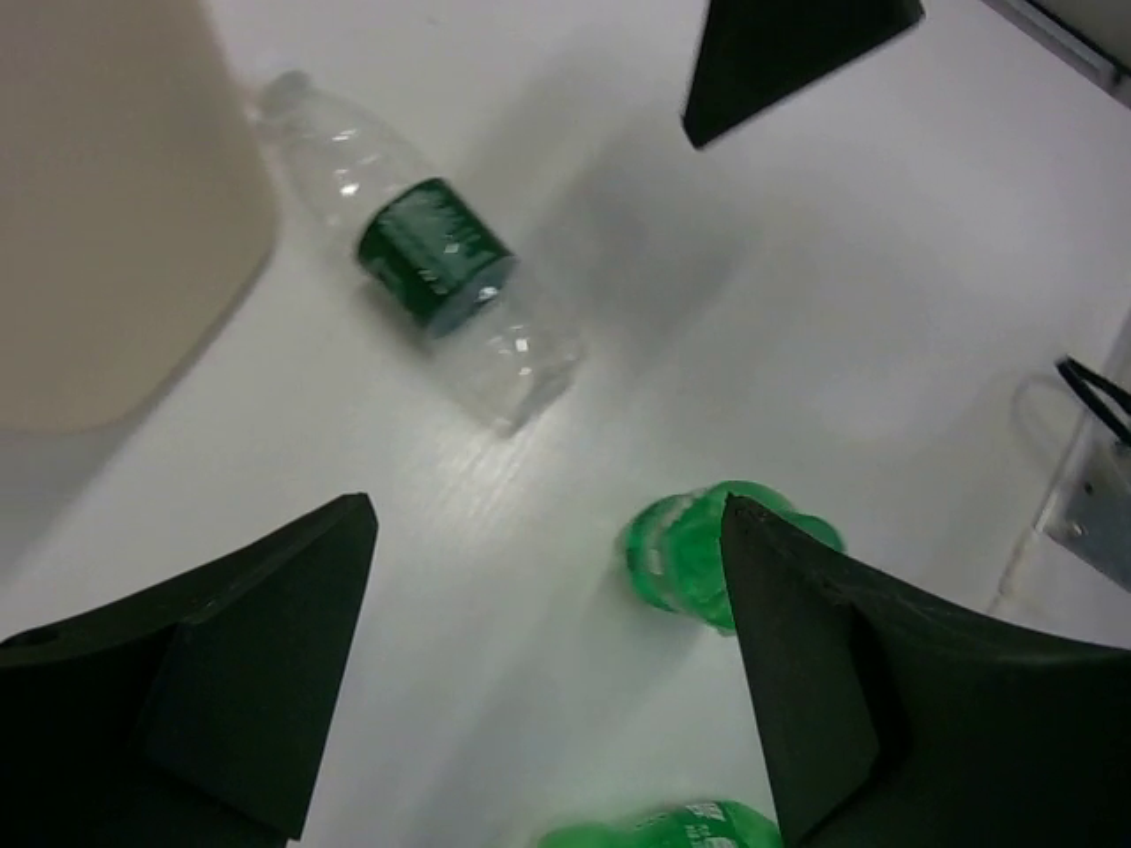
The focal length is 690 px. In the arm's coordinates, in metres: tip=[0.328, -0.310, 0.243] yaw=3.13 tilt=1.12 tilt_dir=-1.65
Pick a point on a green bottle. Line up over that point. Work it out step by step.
Green bottle: pixel (668, 543)
Where the gripper would land: (501, 561)
Error right in the image ≈ 0.068 m
Error up in the image ≈ 0.004 m
Image right, in the arm's axes = (cos(yaw), sin(yaw)) = (cos(3.13), sin(3.13)) = (-1.000, 0.012)
Image up, in the arm's axes = (-sin(yaw), cos(yaw)) = (-0.012, -1.000)
Move = error right × image right + error up × image up = 0.068 × (-1.000, 0.012) + 0.004 × (-0.012, -1.000) = (-0.068, -0.003) m
Target = tip + move = (0.328, -0.310) + (-0.068, -0.003) = (0.260, -0.313) m
Distance to move = √((-0.068)² + (-0.003)²) = 0.068 m
Already lined up (within 0.02 m)? 0.068 ≥ 0.02, so no
